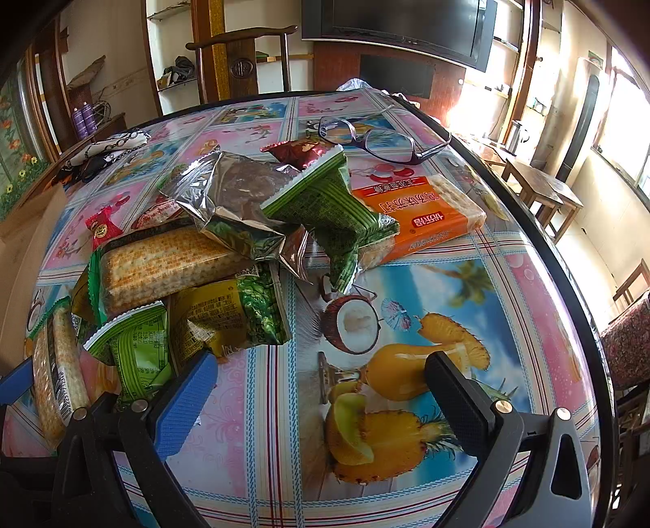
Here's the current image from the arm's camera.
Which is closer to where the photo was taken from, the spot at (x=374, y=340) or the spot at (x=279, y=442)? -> spot at (x=279, y=442)
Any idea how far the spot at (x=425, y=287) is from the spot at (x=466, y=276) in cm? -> 3.3
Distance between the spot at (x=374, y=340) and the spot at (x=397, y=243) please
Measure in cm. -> 5.5
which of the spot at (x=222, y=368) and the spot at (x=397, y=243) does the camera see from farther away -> spot at (x=397, y=243)
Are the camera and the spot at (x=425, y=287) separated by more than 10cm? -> Yes.
